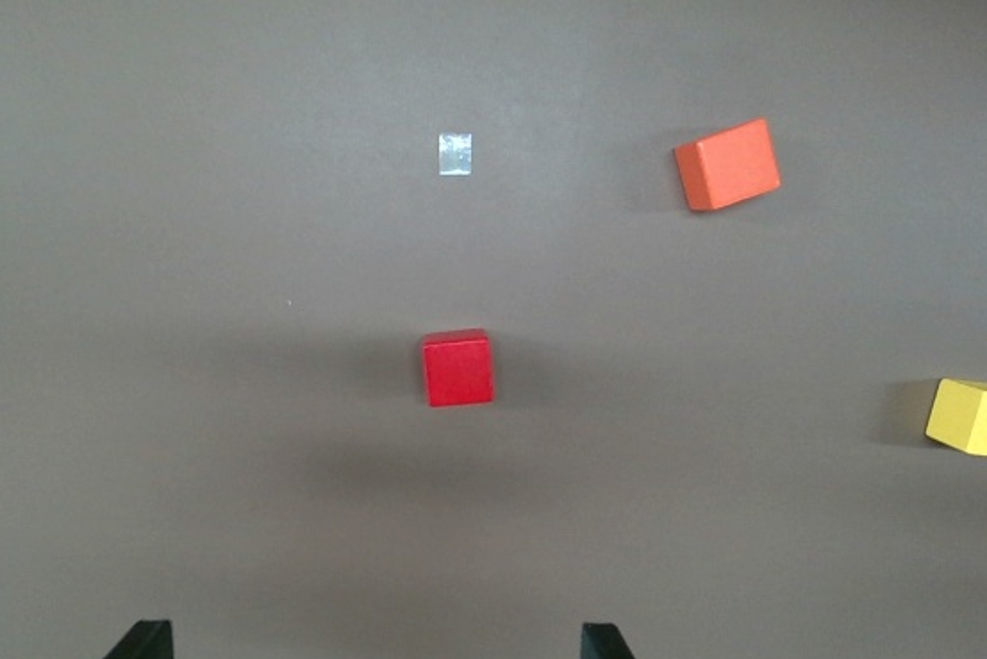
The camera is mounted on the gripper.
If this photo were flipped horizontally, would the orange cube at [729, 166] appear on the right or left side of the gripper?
left
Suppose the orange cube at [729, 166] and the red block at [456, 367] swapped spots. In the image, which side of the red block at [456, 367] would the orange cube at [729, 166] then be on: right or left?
left
